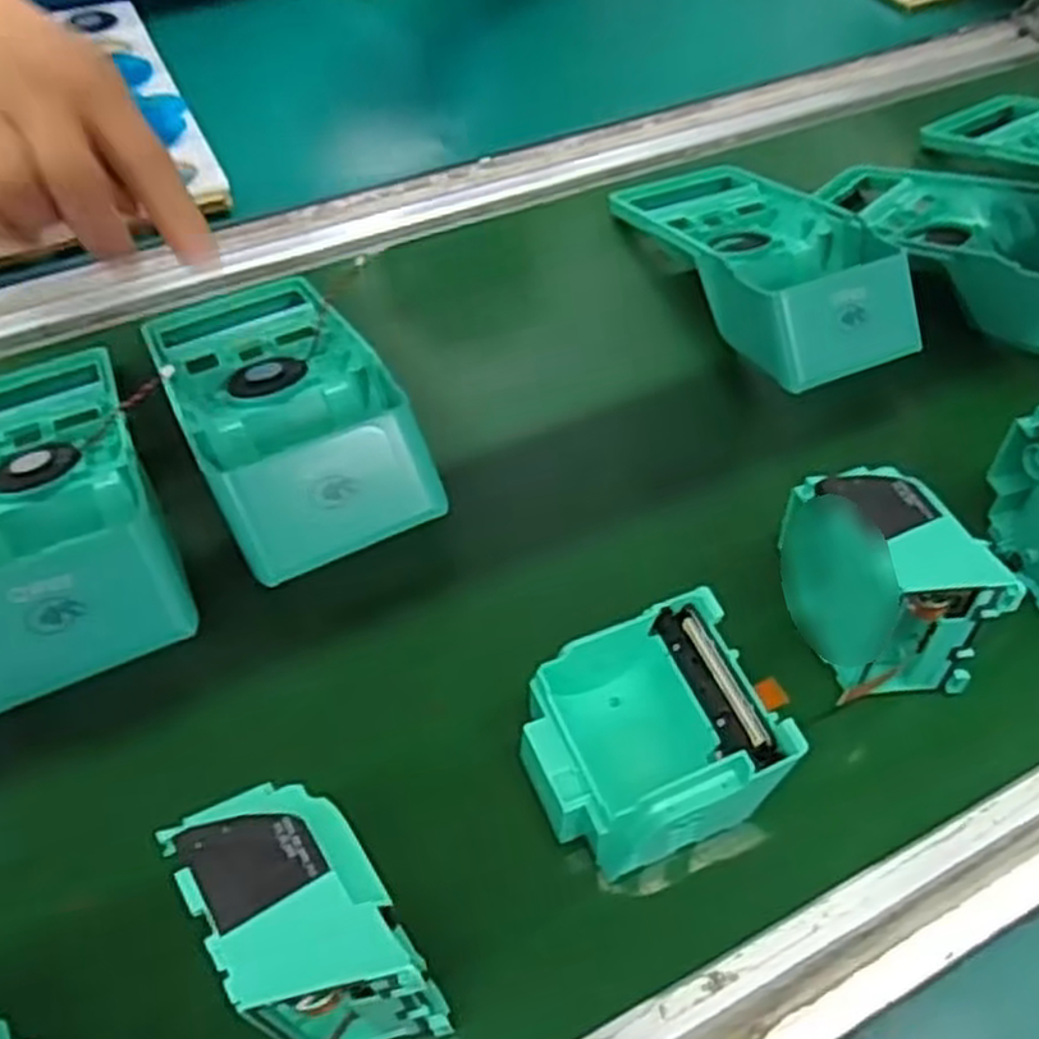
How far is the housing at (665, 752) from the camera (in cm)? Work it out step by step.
Opposite edges: (554, 835), (796, 722)
Actual span: about 9.3 cm
Span in the image = sqrt((796 - 554)^2 + (835 - 722)^2) = 267 px
Focal length: about 960 px
Depth = focal length * actual span / span in the image = 960 * 9.3 / 267 = 33.4 cm
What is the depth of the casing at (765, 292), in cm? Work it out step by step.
Opposite edges: (659, 179), (889, 362)
Actual span: about 15.1 cm
Span in the image = sqrt((889 - 659)^2 + (362 - 179)^2) = 294 px
Depth = focal length * actual span / span in the image = 960 * 15.1 / 294 = 49.3 cm
